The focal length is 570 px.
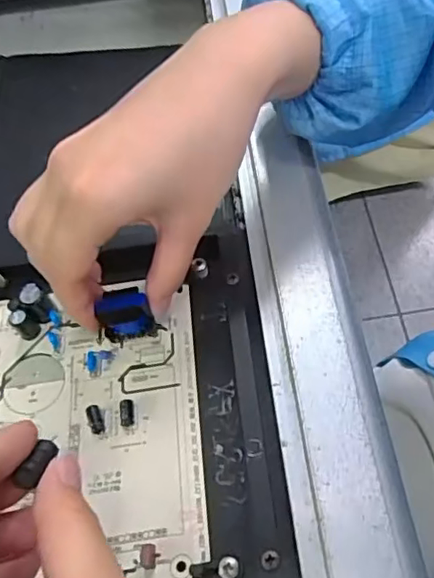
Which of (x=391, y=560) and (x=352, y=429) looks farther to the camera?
(x=352, y=429)

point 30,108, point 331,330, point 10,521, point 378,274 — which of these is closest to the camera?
point 10,521

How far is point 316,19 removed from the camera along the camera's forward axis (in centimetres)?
24.9

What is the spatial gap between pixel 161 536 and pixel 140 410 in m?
0.056

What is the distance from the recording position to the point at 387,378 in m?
0.468

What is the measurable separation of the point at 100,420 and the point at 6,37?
1.607ft

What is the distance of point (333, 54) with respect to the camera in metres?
0.258

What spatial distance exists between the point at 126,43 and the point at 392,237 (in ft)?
2.433

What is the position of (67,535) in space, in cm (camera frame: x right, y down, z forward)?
(-3.8, 6.3, 15.2)

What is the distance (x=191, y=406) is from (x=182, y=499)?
0.134ft

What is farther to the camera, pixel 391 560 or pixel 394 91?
pixel 394 91

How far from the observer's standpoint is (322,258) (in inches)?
11.32

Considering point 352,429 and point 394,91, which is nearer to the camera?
point 352,429

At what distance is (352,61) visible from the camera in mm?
258

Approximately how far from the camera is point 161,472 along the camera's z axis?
0.840ft

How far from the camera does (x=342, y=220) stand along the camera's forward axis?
3.752 feet

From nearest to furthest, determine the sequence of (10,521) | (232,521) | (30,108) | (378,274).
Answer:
1. (10,521)
2. (232,521)
3. (30,108)
4. (378,274)

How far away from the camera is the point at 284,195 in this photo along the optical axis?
32.1 cm

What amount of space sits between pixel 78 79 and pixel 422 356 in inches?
16.14

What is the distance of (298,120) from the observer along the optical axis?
30.2cm

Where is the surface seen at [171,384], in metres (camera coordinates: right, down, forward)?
(-0.021, 0.045, 0.275)

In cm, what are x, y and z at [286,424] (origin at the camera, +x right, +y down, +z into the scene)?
(3.1, 6.0, 25.4)

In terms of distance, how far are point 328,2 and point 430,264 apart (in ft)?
3.102
